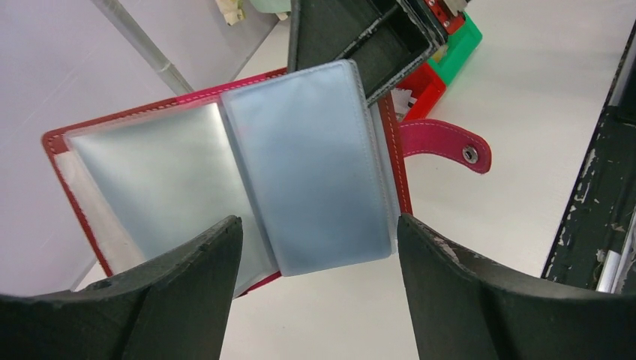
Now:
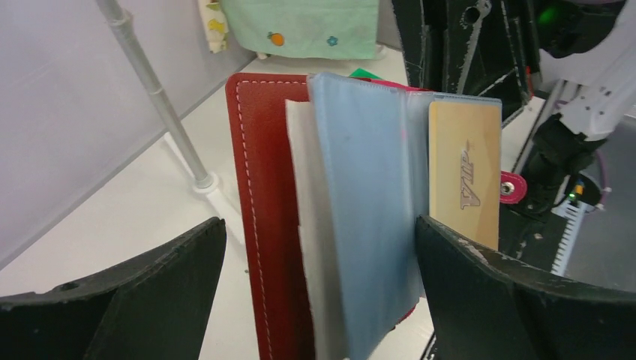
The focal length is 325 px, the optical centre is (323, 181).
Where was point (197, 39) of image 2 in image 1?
[212, 14]
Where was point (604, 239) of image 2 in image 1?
out of view
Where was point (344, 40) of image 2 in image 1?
out of view
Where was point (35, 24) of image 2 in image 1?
[50, 33]
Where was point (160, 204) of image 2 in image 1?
hidden
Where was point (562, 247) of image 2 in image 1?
out of view
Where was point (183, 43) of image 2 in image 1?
[198, 22]
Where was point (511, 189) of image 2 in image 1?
moved
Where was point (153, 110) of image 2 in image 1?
hidden
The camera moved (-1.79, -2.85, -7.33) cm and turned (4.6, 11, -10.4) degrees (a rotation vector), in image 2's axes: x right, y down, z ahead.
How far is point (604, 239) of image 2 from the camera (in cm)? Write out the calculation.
Same point in image 1: out of view, so can't triangulate
Depth by eye ≈ 54.4 cm
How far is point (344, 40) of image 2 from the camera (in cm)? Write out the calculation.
Same point in image 1: out of view, so can't triangulate
Depth by eye ≈ 74.4 cm
